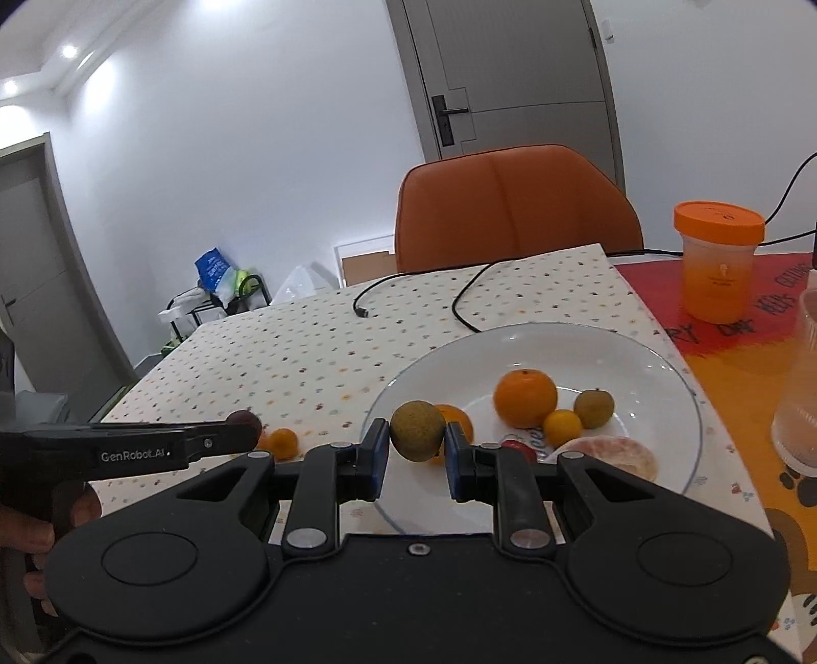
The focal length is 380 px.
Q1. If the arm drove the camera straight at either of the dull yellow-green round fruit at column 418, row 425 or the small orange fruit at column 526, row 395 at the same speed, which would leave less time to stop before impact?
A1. the dull yellow-green round fruit

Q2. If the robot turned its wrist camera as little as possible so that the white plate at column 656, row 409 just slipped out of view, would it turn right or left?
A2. left

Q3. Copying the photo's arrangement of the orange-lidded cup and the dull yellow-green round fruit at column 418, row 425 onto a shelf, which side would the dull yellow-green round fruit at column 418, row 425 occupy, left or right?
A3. left

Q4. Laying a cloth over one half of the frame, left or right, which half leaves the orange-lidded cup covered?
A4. right

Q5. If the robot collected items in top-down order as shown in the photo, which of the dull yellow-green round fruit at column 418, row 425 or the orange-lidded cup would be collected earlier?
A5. the orange-lidded cup

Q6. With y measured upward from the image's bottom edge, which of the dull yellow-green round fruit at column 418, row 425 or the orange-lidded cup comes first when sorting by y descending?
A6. the orange-lidded cup

